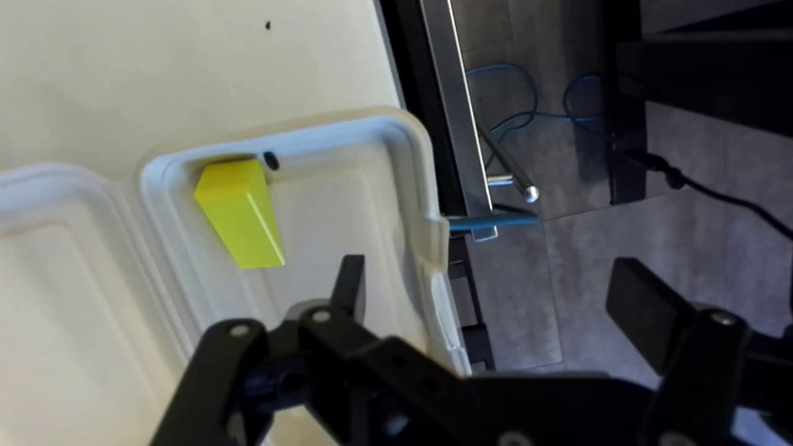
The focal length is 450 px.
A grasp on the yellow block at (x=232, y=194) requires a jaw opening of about 3.2 cm.
